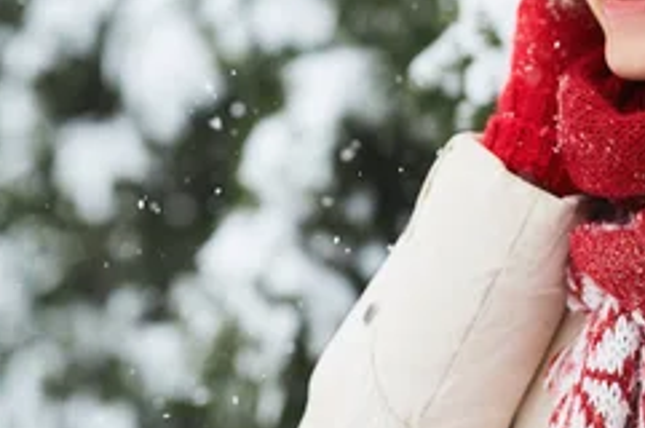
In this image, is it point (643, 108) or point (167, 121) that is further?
point (167, 121)

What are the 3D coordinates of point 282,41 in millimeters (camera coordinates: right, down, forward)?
(-104, -447, 3912)

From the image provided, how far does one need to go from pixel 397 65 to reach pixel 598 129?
71.1 inches

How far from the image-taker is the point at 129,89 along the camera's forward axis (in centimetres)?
477

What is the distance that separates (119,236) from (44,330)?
3.10 ft

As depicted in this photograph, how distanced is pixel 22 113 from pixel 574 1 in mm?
4315

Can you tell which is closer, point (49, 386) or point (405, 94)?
point (405, 94)

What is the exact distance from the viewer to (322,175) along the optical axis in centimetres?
355

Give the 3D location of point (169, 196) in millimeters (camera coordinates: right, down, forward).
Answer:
(-495, -56, 4901)

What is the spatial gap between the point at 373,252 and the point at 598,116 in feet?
6.30

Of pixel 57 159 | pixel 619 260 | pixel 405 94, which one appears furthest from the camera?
pixel 57 159

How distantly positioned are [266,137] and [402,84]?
0.43 metres

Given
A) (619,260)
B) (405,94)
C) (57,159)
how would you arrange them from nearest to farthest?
1. (619,260)
2. (405,94)
3. (57,159)

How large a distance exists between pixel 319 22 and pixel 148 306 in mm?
1613

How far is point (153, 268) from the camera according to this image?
5061 millimetres

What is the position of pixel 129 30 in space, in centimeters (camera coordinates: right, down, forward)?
(-63, -60, 490)

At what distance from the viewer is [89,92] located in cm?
559

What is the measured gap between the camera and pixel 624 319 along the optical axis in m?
1.68

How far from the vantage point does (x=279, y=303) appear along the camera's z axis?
365 centimetres

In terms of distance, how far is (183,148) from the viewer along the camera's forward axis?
15.6 ft

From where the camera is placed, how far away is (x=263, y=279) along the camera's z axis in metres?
3.65

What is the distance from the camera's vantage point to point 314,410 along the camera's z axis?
6.27 feet

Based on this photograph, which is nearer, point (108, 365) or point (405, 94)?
point (405, 94)
